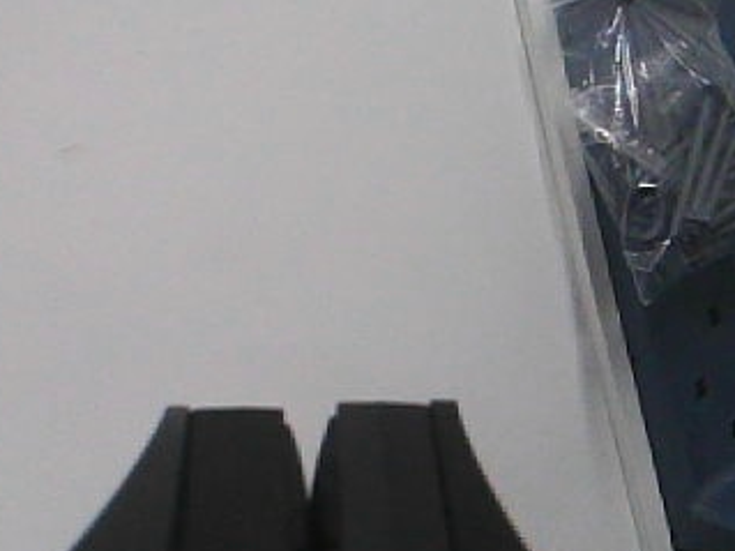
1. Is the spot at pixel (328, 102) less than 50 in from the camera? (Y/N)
Y
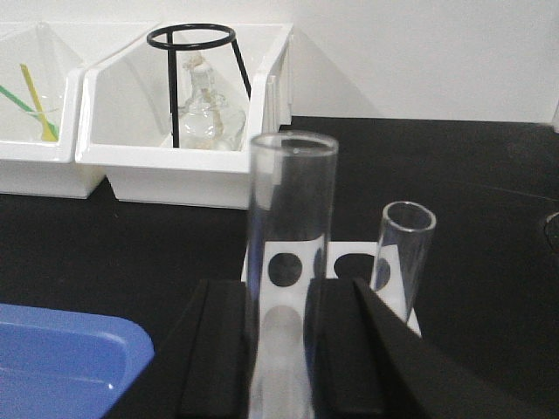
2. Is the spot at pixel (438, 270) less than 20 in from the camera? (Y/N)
Y
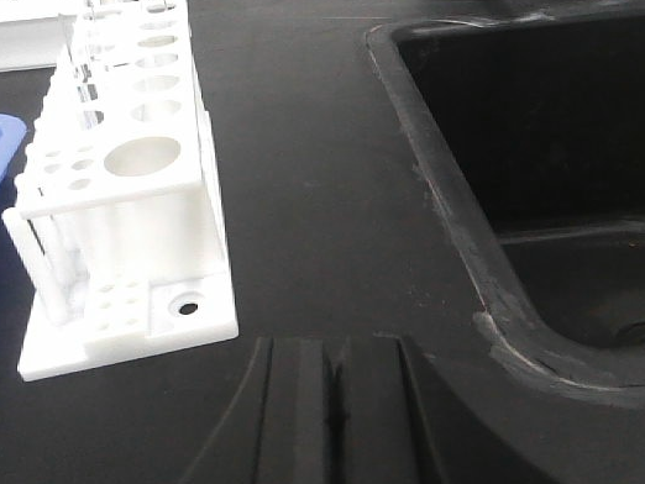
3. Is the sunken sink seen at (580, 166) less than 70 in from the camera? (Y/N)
Y
